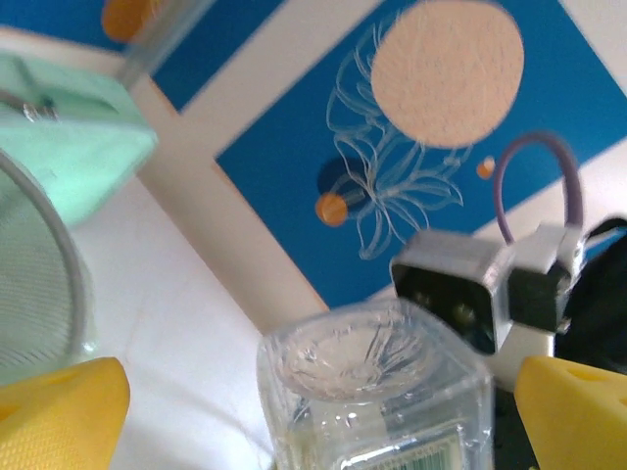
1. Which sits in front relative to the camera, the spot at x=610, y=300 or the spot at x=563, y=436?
spot at x=563, y=436
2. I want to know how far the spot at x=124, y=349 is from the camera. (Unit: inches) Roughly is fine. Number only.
21
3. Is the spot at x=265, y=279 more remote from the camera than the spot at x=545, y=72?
Yes
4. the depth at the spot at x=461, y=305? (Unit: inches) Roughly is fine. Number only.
6
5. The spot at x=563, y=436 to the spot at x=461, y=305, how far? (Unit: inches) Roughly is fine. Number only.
3
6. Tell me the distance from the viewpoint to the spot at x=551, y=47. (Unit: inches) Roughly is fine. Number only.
23
